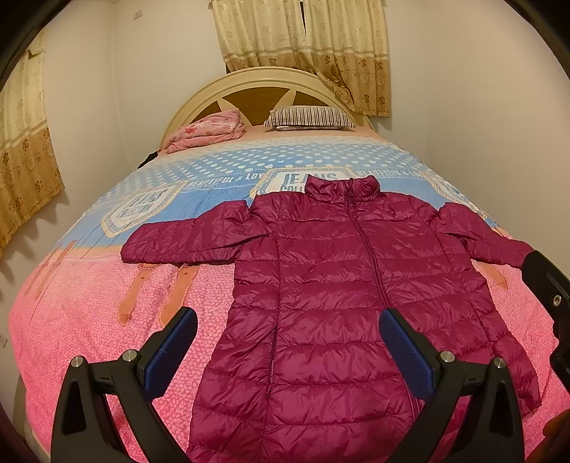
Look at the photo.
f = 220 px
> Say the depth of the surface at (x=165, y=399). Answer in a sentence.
I'd estimate 18.9 cm.
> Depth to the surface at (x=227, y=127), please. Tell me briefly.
About 131.6 cm from the camera.
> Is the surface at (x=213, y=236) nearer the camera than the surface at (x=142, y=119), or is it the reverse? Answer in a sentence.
The nearer one is the surface at (x=213, y=236).
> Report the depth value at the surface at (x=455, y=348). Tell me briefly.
Close to 19.6 cm.
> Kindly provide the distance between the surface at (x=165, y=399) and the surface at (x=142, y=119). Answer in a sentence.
They're about 230.8 cm apart.
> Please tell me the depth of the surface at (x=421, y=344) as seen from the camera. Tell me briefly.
Approximately 7.1 cm.
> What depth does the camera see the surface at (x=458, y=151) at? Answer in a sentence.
The depth is 128.3 cm.
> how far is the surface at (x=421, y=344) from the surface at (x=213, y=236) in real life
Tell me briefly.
Roughly 39.4 cm in a straight line.
